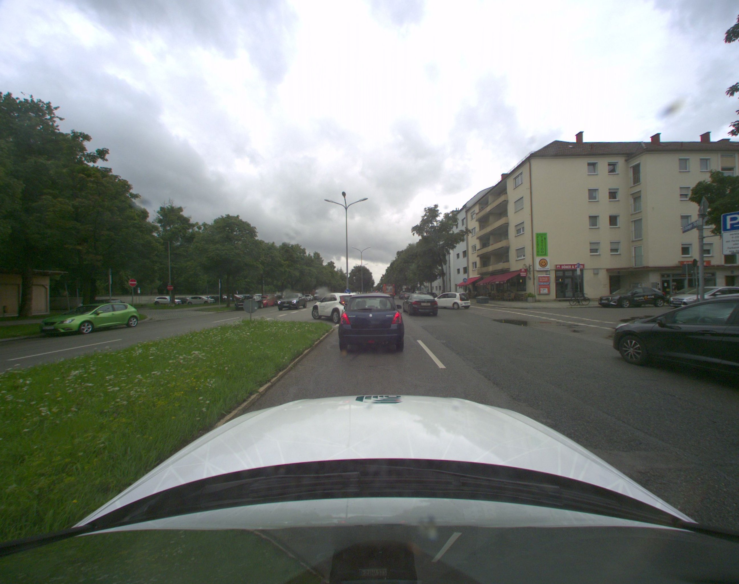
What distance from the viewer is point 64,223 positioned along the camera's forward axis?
1472cm

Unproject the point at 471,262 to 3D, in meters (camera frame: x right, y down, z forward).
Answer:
(16.22, -4.66, 46.34)

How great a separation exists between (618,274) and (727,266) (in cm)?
837

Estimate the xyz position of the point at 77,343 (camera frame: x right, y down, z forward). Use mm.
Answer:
(-11109, 1946, 10348)

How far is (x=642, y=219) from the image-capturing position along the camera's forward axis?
1084 inches

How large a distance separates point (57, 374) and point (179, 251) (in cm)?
3820

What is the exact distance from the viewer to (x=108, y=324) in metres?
14.3

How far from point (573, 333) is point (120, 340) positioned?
16.7 meters

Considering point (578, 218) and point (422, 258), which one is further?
point (422, 258)

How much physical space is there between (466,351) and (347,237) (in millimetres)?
21393

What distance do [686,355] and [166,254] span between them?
46526mm

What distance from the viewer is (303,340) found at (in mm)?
7353

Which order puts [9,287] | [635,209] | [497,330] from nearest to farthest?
[497,330], [9,287], [635,209]

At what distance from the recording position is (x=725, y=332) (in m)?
4.26

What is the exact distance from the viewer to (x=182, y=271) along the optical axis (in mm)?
37859

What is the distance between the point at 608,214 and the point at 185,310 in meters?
46.5

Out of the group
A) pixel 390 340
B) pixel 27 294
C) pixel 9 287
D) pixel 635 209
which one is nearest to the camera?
pixel 390 340

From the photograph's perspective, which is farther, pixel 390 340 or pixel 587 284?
pixel 587 284

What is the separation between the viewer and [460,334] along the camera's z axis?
9776 millimetres

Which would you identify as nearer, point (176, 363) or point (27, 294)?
point (176, 363)

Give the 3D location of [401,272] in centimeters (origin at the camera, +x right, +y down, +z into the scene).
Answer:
(615, -404, 6270)

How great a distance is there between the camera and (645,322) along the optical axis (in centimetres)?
559

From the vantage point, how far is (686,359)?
15.8ft
